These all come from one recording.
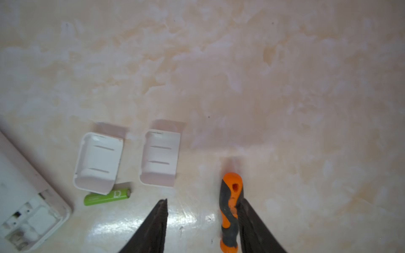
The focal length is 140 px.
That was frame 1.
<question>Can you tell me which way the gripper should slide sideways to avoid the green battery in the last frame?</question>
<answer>Right.</answer>
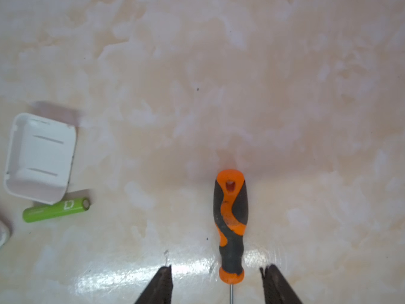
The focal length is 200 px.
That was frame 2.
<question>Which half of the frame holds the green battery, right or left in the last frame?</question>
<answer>Left.</answer>
